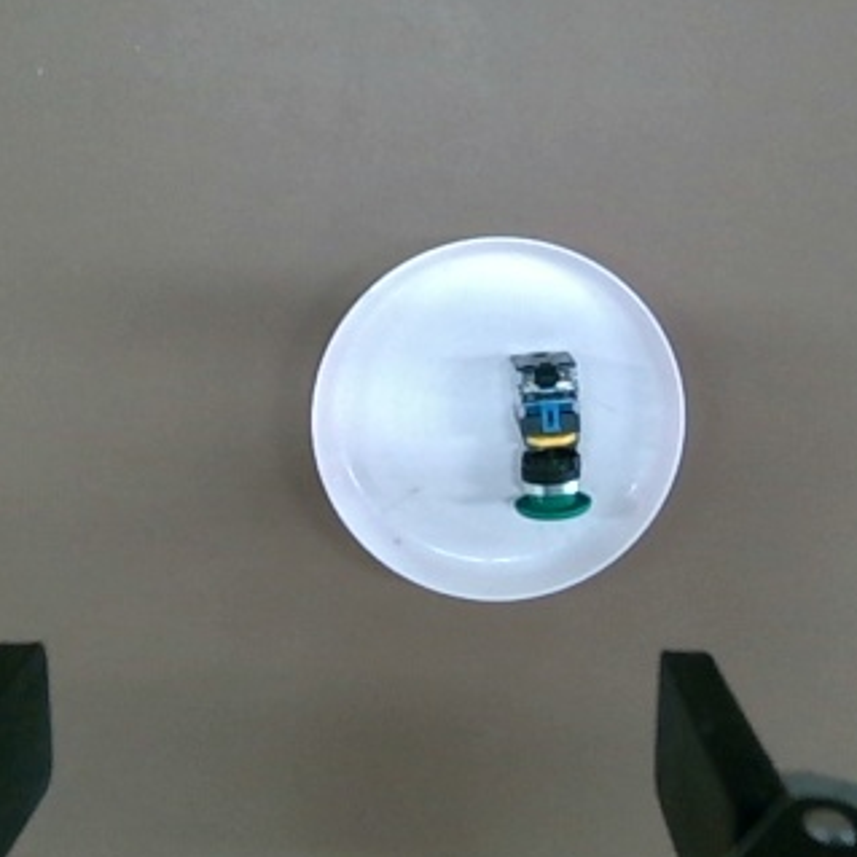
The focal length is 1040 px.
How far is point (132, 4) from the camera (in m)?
0.507
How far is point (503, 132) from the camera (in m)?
0.517
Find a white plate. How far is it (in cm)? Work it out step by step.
Position in the image: (415, 433)
Endpoints: (370, 290), (628, 549)
Size in pixels = sqrt((628 - 370)^2 + (549 - 290)^2) = 366 px
True size: about 18.6 cm
Depth = focal length * true size / size in pixels = 1040 * 18.6 / 366 = 52.9 cm
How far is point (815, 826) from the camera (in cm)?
10.4
